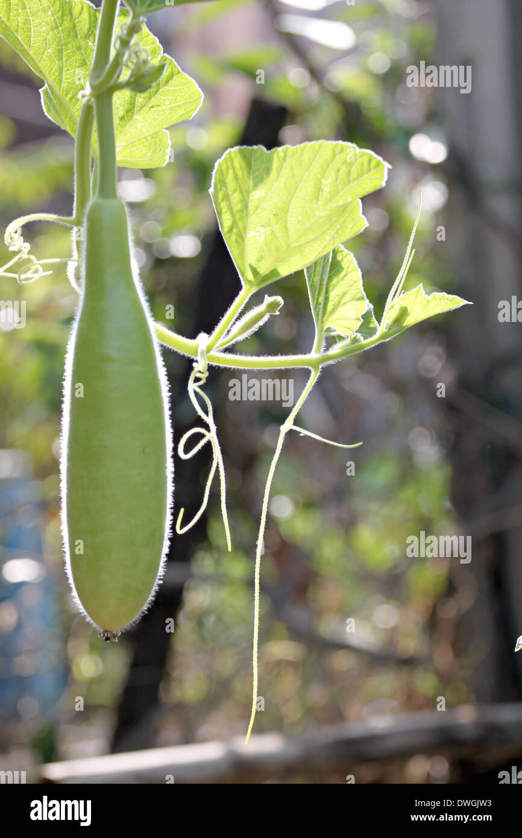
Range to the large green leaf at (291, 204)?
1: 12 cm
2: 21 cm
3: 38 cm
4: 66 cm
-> 4: 66 cm
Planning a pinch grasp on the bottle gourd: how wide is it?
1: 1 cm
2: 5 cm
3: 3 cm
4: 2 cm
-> 2: 5 cm
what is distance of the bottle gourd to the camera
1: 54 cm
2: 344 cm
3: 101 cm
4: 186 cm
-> 1: 54 cm
